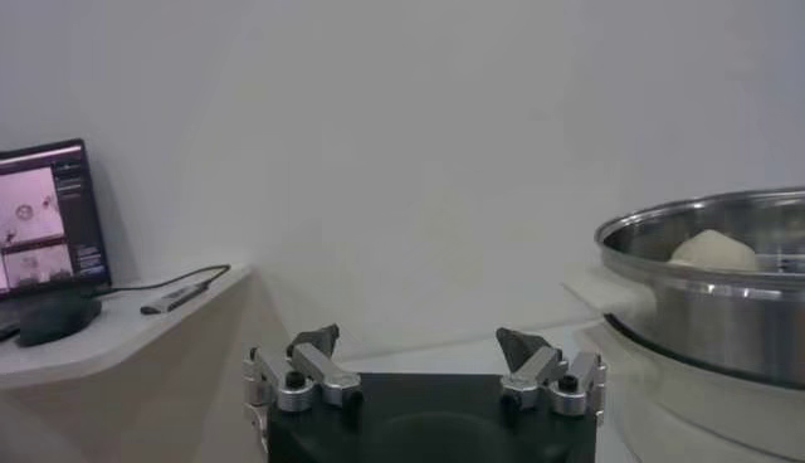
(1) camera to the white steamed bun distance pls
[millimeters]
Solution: 404mm
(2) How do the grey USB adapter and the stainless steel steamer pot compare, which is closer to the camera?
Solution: The stainless steel steamer pot
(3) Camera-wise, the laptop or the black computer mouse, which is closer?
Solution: The black computer mouse
